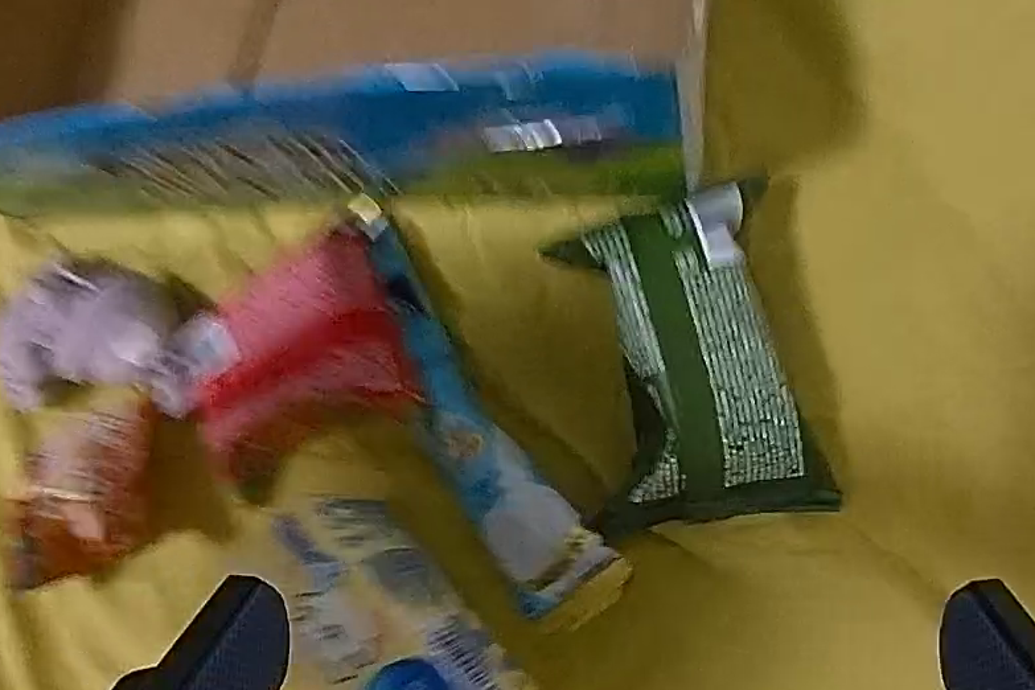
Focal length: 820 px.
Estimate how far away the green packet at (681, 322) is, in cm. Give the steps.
Actual size ≈ 11.1 cm
Edges: (658, 207), (722, 519)
Size in pixels = √((722 − 658)² + (519 − 207)²) = 318 px
Distance = focal length × actual size ÷ size in pixels = 820 × 11.1 ÷ 318 = 28.6 cm
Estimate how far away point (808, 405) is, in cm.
27.5
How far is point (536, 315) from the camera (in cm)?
30.1
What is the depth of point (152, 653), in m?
0.293
